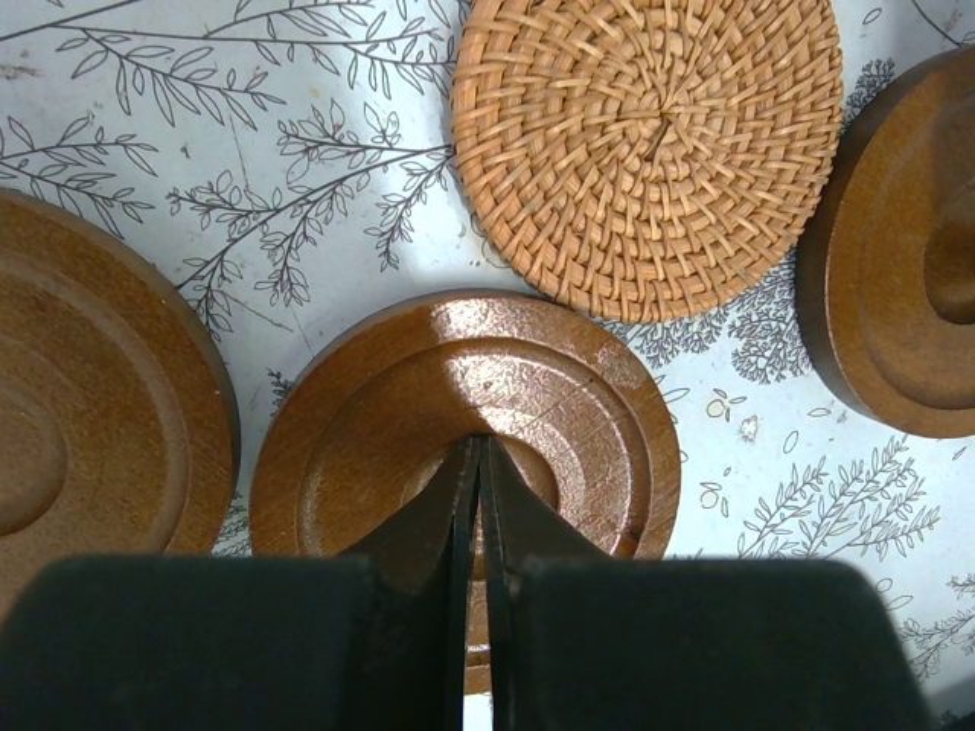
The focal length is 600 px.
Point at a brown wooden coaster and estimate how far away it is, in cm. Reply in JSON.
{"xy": [885, 265], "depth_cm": 15.8}
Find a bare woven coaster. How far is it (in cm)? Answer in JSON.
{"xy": [645, 140], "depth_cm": 13.8}
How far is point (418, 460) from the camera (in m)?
0.144
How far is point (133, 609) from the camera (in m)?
0.033
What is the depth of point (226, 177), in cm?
12.6
